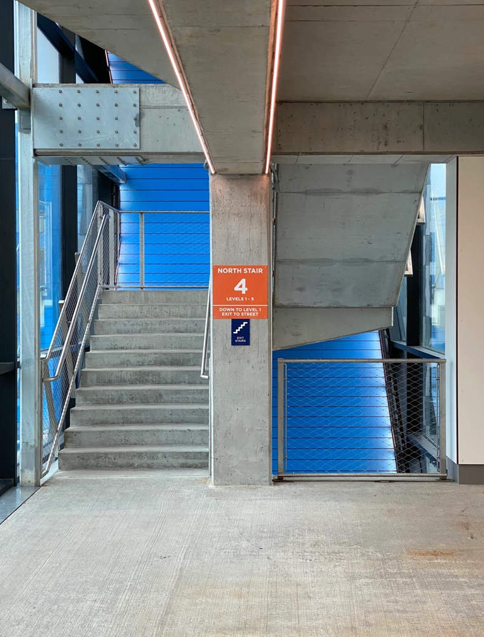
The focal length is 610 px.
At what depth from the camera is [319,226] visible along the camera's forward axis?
248 inches

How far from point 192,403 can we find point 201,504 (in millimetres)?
1771

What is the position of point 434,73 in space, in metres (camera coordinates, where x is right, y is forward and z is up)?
(1.30, 4.14, 1.66)

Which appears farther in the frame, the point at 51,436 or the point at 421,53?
the point at 51,436

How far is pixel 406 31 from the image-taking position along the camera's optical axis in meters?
3.39

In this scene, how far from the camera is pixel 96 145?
485 cm

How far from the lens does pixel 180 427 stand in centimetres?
583

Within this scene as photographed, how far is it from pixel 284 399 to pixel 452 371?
1528mm

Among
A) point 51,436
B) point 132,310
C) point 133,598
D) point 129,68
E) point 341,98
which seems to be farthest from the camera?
point 129,68

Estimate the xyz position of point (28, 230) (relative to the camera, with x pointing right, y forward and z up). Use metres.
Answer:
(-1.71, 4.91, 0.70)

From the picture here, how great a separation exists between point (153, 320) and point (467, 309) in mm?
3504

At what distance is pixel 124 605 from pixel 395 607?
1318 mm

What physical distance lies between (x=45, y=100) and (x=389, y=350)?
6252 mm

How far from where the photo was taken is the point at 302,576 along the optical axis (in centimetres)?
331

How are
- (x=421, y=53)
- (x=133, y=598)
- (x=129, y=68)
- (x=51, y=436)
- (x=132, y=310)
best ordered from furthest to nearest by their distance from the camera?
(x=129, y=68) → (x=132, y=310) → (x=51, y=436) → (x=421, y=53) → (x=133, y=598)

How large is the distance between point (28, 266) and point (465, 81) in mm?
3580

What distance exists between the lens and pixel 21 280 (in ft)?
16.1

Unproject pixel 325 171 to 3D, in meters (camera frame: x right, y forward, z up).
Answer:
(0.79, 5.73, 1.38)

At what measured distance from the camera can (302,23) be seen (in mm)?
3251

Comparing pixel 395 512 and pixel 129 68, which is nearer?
pixel 395 512

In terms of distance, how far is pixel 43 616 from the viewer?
2879mm

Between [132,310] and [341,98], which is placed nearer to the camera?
[341,98]

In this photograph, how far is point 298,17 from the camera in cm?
319
